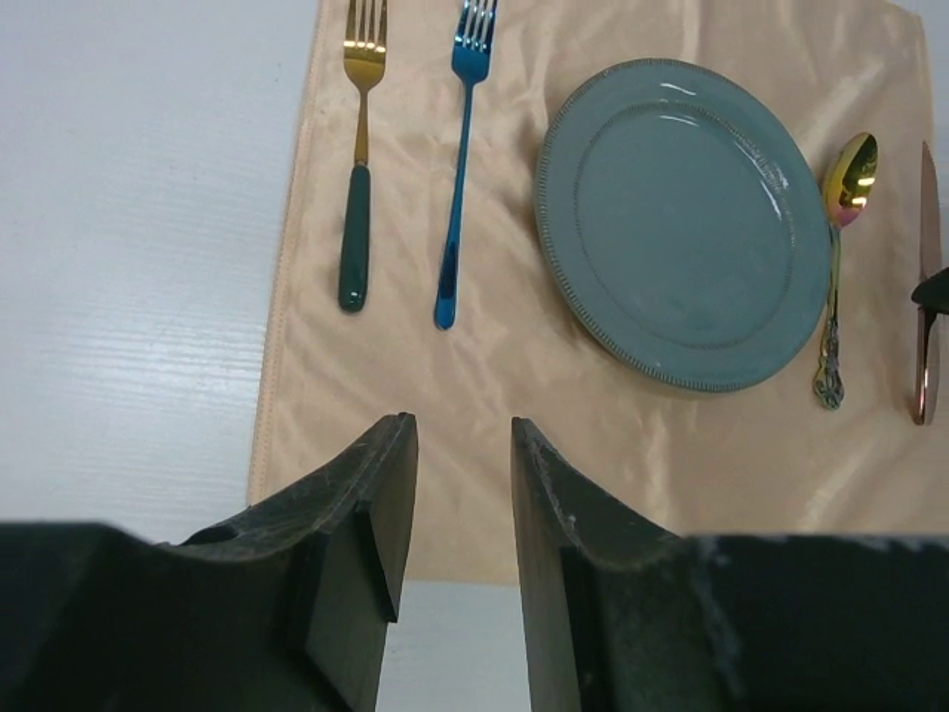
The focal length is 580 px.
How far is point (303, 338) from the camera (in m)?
0.299
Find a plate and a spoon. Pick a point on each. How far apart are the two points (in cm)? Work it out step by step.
Plate: pixel (684, 223), depth ~ 37.8 cm
Spoon: pixel (848, 181), depth ~ 41.4 cm
Gap across the image ~ 13.9 cm
Depth gap = 41.4 - 37.8 = 3.6 cm
Distance = sqrt(gap across the image**2 + depth gap**2) = sqrt(13.9**2 + 3.6**2) = 14.4 cm
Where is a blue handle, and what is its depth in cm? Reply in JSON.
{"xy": [447, 303], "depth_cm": 32.3}
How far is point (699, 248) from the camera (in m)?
0.378
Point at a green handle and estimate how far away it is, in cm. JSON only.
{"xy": [353, 260], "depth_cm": 30.7}
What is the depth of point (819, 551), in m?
0.033
